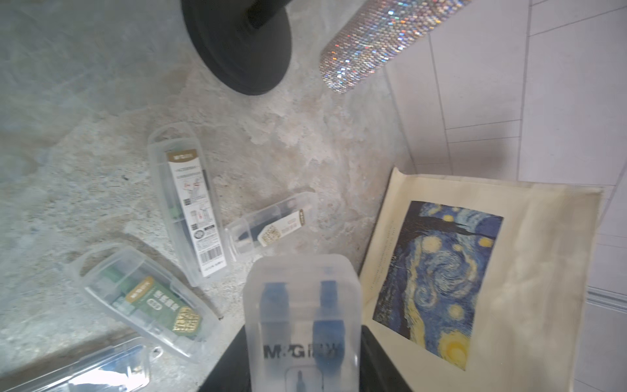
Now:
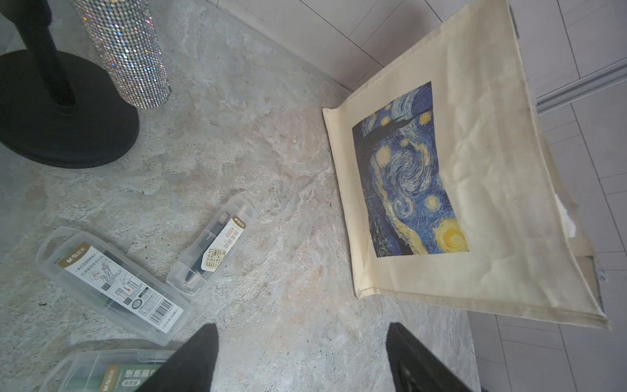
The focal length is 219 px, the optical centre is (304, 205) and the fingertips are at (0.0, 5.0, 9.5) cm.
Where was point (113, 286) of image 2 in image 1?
[192, 206]
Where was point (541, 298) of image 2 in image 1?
out of view
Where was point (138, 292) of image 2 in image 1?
[205, 225]
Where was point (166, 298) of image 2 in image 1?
[220, 245]
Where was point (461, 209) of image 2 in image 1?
[481, 335]
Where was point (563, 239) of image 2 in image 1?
out of view
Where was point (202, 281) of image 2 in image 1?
[250, 248]
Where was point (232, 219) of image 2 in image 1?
[298, 211]
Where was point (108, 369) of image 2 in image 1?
[145, 279]
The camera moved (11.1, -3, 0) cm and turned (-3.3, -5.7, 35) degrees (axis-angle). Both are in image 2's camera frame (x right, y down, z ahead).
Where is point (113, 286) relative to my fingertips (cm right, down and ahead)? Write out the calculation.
Same point in image 1: (192, 206)
Lens distortion: small
Without the rotation = (192, 206) rotated by (3.3, 5.7, -35) degrees = (234, 249)
Disparity in x = 234 − 113 = 121 px
Pixels from centre = 234 − 304 = -70 px
Depth = (focal length × move right − pixels from centre × move ahead) / disparity = (219 × 11.1 − (-70) × 0) / 121 = (2430.9 − 0) / 121 = 2430.9 / 121 = 20.1 cm
Right of the camera ≈ -17.5 cm
Down from the camera ≈ 6.9 cm
Offset = (right, down, depth) − fingertips = (-17.5, 6.9, 20.1) − (0.0, 5.0, 9.5) = (-17.5, 1.9, 10.6) cm
Between the fingers? no
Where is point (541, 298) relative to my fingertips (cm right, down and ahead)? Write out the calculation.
Same point in image 1: out of view, so can't triangulate
Estimated depth ≈ 21.6 cm
Right of the camera ≈ 23.6 cm
Down from the camera ≈ 8.5 cm
Offset = (right, down, depth) − fingertips = (23.6, 8.5, 21.6) − (0.0, 5.0, 9.5) = (23.6, 3.5, 12.1) cm
Between the fingers? no
